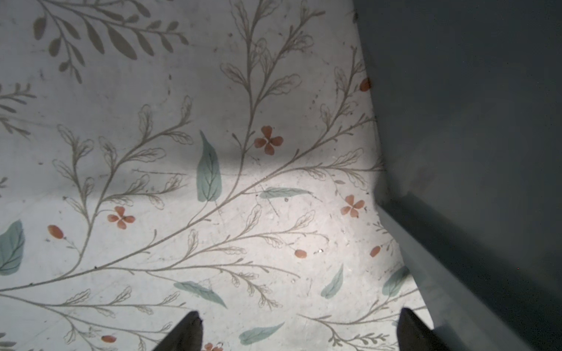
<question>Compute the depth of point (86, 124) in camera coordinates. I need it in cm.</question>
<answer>12.3 cm.</answer>
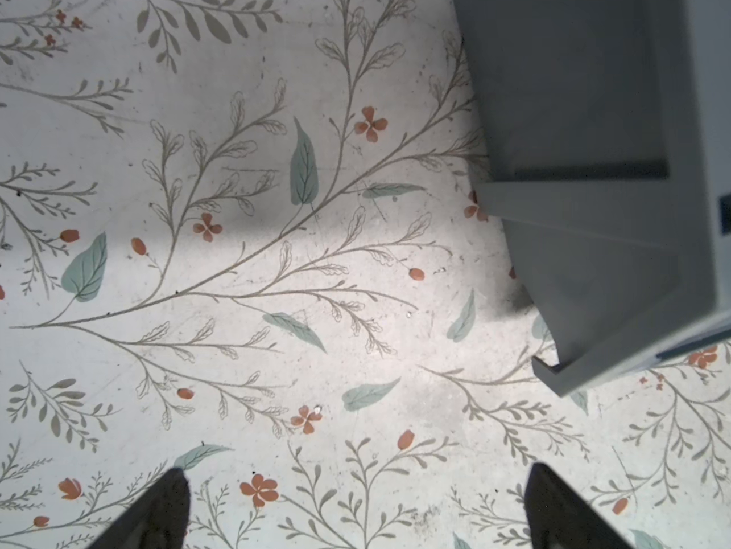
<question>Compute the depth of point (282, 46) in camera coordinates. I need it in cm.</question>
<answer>16.3 cm.</answer>
